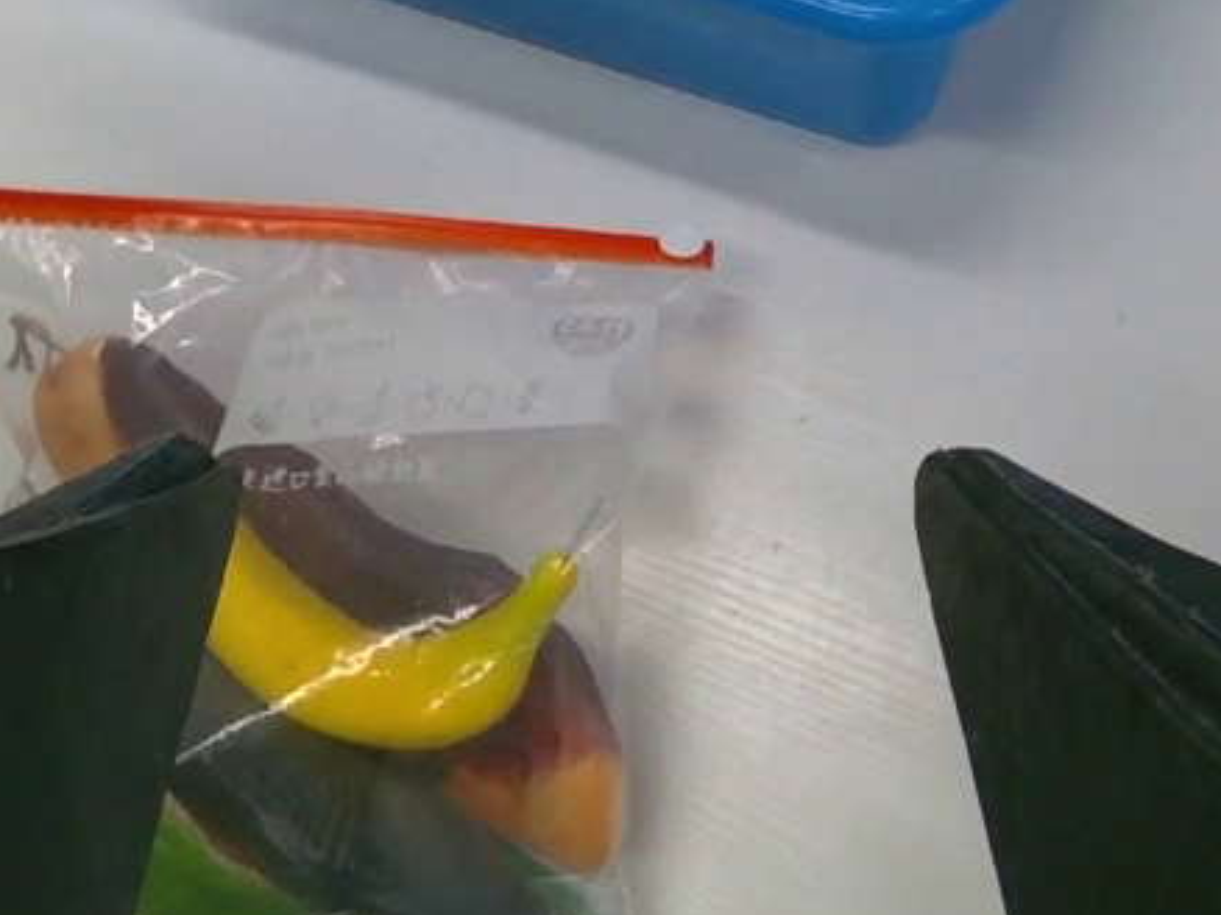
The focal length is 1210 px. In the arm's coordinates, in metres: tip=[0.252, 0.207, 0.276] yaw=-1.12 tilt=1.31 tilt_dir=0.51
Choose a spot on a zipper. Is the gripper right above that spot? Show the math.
Zipper: at (422, 232)
Where the gripper would land: (760, 717)
Offset right in the picture: about -0.106 m
Offset up in the picture: about 0.161 m
Picture right, in the arm's axes = (cos(yaw), sin(yaw)) = (cos(-1.12), sin(-1.12)) = (0.436, -0.900)
Picture up, in the arm's axes = (-sin(yaw), cos(yaw)) = (0.900, 0.436)
Move = offset right * picture right + offset up * picture up = -0.106 * (0.436, -0.900) + 0.161 * (0.900, 0.436) = (0.099, 0.166) m
Goal = tip + move = (0.252, 0.207) + (0.099, 0.166) = (0.351, 0.373) m
Length of the move = sqrt(0.099^2 + 0.166^2) = 0.193 m
Lined up (within 0.02 m)? 0.193 >= 0.02, so no
